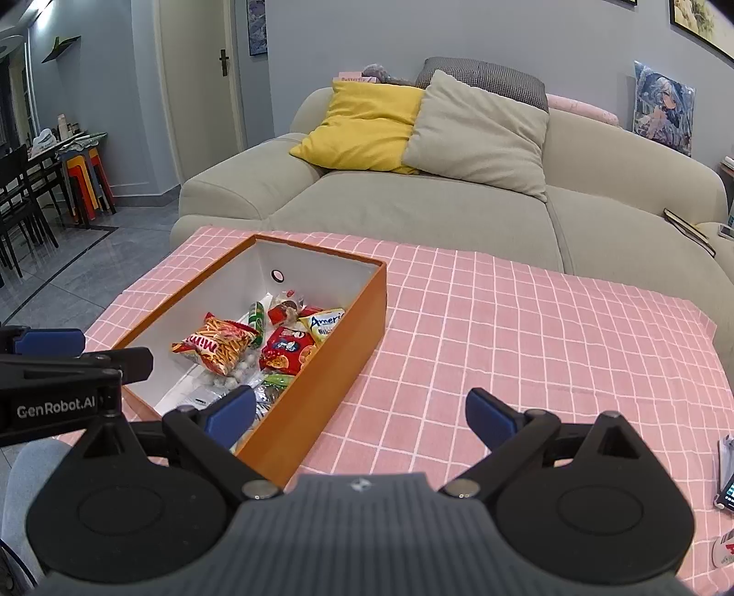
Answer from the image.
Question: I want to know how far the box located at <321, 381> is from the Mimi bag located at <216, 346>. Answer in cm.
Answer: Somewhere around 14.4 centimetres.

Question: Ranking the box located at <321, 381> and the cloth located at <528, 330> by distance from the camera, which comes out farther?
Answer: The cloth, I'd say.

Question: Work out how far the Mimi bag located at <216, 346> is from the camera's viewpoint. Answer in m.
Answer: Looks like 0.372 metres.

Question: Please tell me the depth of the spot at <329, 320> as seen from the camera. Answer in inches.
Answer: 17.7 inches from the camera.

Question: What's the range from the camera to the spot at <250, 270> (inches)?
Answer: It's about 19.4 inches away.

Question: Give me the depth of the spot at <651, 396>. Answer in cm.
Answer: Estimated at 35.3 centimetres.

